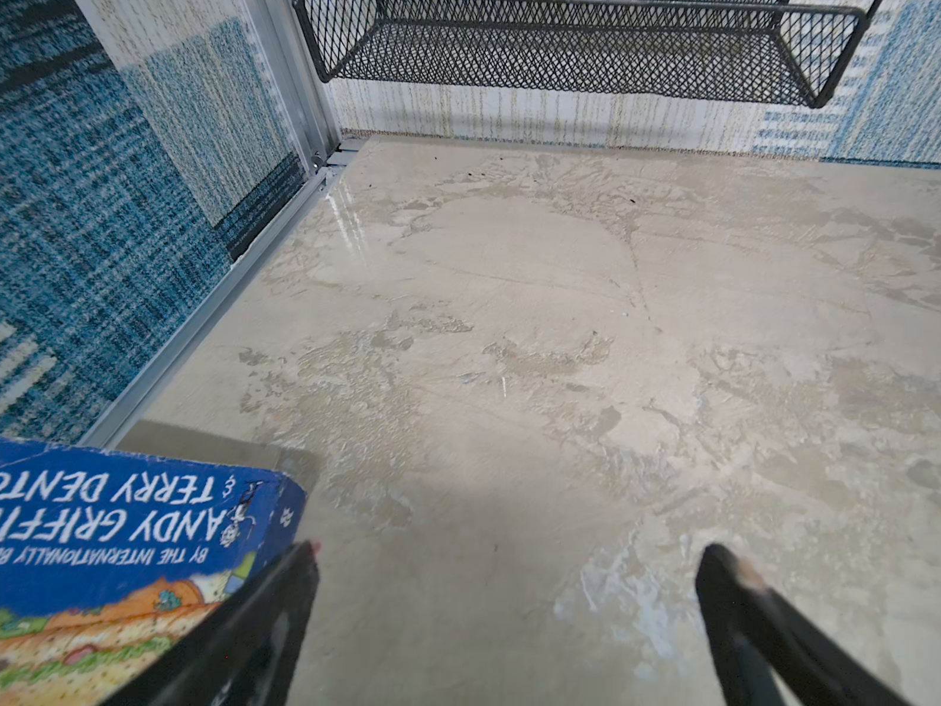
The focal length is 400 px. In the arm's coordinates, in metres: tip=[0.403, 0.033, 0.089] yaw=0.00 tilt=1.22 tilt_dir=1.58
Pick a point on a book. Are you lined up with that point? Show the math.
Book: pixel (113, 536)
Going straight down, the gripper lands at: (504, 631)
Offset right in the image ≈ -0.141 m
Offset up in the image ≈ 0.024 m
Image right, in the arm's axes = (cos(yaw), sin(yaw)) = (cos(0.00), sin(0.00)) = (1.000, 0.000)
Image up, in the arm's axes = (-sin(yaw), cos(yaw)) = (0.000, 1.000)
Move = offset right · image right + offset up · image up = -0.141 · (1.000, 0.000) + 0.024 · (0.000, 1.000) = (-0.141, 0.024) m
Target = tip + move = (0.403, 0.033) + (-0.141, 0.024) = (0.262, 0.057) m
Distance to move = √((-0.141)² + 0.024²) = 0.143 m
Lined up (within 0.02 m)? 0.143 ≥ 0.02, so no
